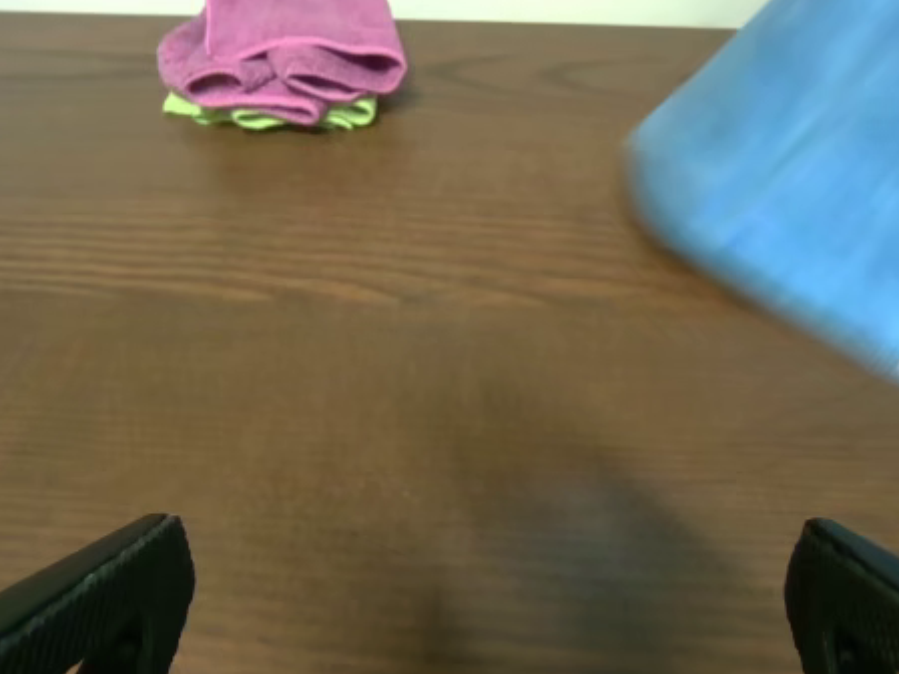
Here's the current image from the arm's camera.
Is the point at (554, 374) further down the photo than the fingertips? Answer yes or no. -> No
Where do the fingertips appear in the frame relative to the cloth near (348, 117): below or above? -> Below
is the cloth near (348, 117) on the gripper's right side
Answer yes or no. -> No
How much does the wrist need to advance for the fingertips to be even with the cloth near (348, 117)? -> 0.367 meters
